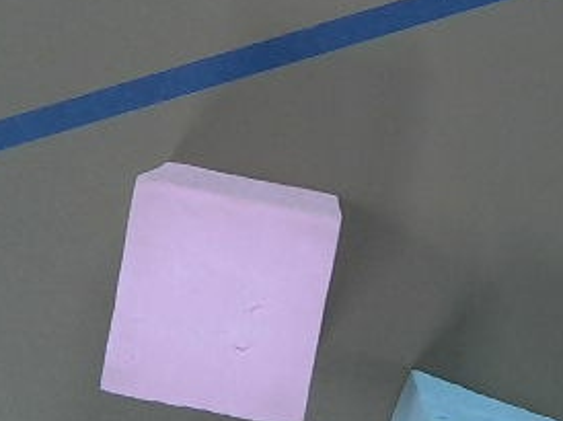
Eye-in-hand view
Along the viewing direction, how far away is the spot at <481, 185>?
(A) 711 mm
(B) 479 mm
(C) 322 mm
(C)
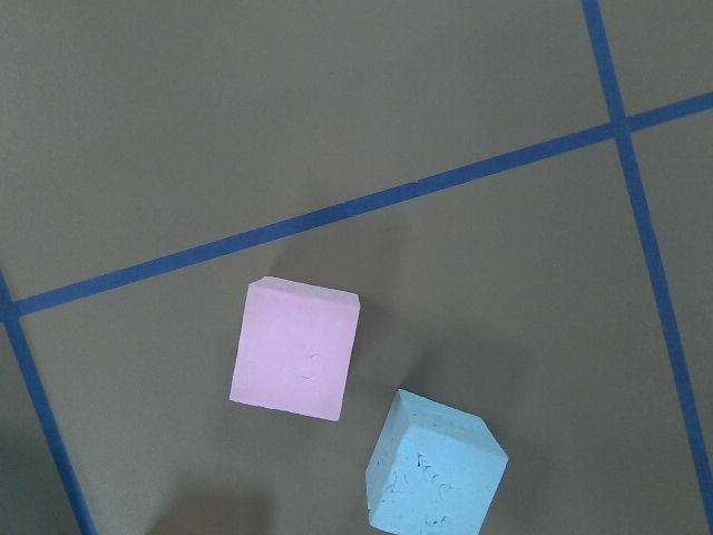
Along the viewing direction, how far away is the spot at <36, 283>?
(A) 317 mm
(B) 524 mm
(A)
